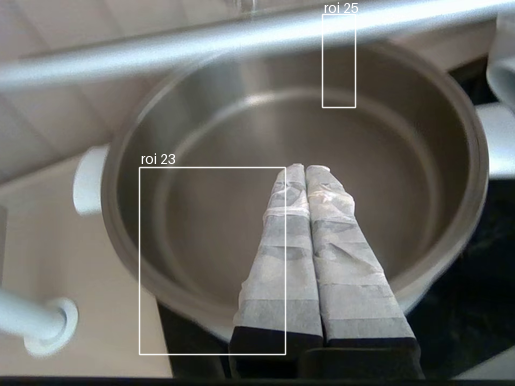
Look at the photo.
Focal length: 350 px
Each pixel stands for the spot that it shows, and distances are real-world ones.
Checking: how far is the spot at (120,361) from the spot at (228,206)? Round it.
In the real scene, the spot at (120,361) and the spot at (228,206) are separated by 0.19 m, point to point.
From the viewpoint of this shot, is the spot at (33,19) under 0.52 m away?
Yep
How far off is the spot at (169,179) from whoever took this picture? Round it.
Seen from the camera, the spot at (169,179) lies at a depth of 0.40 m.
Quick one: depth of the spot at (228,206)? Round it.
The spot at (228,206) is at a depth of 0.40 m.
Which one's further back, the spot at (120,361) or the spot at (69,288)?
Given the spot at (120,361) and the spot at (69,288), the farther one from the lens is the spot at (69,288).
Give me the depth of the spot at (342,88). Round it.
The spot at (342,88) is at a depth of 0.43 m.
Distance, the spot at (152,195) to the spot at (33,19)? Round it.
The vector from the spot at (152,195) to the spot at (33,19) has a length of 0.22 m.
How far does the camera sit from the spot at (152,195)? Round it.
The distance from the camera to the spot at (152,195) is 0.38 m.
